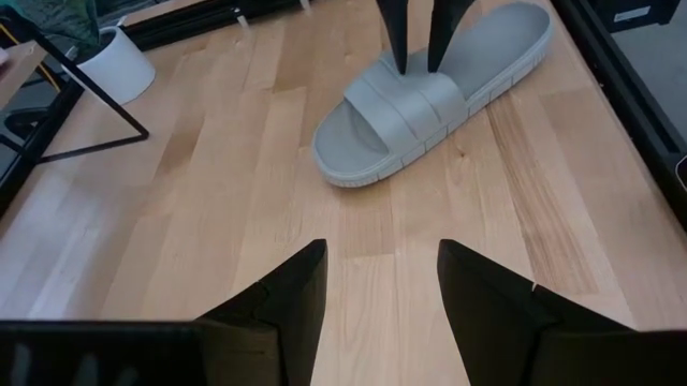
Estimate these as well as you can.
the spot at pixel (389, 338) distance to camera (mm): 241
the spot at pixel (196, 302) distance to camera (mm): 303
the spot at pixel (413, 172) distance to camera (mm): 312
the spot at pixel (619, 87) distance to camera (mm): 293
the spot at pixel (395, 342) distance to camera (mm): 238
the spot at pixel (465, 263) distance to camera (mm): 85
